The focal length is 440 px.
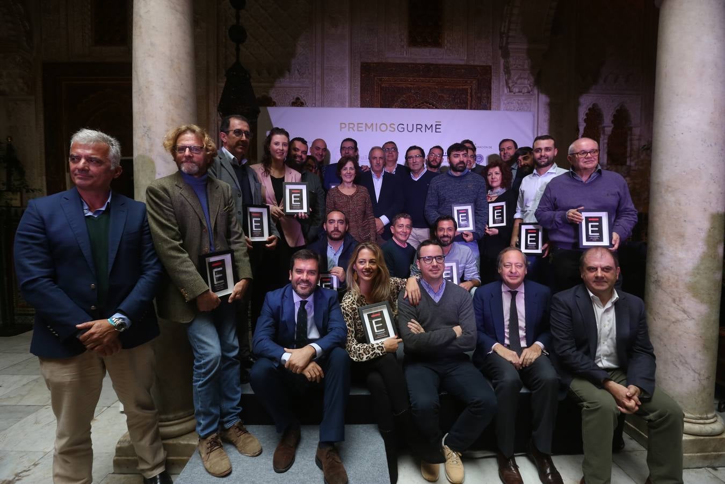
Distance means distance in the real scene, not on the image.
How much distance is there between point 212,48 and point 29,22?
316cm

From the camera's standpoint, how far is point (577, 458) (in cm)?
359

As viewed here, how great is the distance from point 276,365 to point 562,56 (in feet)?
25.8

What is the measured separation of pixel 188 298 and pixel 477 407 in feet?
7.11

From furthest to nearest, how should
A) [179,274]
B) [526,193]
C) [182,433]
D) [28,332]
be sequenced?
[28,332]
[526,193]
[182,433]
[179,274]

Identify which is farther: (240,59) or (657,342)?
(240,59)

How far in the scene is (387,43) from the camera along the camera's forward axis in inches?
317

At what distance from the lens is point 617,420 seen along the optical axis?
356 cm

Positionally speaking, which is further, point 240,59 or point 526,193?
point 240,59

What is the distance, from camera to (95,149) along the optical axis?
8.70 feet

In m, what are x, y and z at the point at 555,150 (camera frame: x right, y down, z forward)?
(2.02, -0.96, 4.66)

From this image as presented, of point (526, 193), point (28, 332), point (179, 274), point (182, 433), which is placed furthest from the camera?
point (28, 332)

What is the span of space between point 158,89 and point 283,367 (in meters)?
2.29

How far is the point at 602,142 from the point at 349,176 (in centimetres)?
589

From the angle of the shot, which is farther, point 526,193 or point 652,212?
point 526,193

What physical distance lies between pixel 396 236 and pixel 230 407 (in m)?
2.30

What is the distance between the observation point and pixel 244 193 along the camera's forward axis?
378 cm

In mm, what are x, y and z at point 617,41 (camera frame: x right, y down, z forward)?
(4761, -3729, 8289)

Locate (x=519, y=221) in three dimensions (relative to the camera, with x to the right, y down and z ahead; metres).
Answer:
(1.64, -0.22, 4.67)

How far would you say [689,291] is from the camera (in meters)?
3.66

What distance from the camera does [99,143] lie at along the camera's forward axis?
267 cm

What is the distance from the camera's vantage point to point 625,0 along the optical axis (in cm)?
818

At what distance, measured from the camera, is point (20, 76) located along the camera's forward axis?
7.72 meters
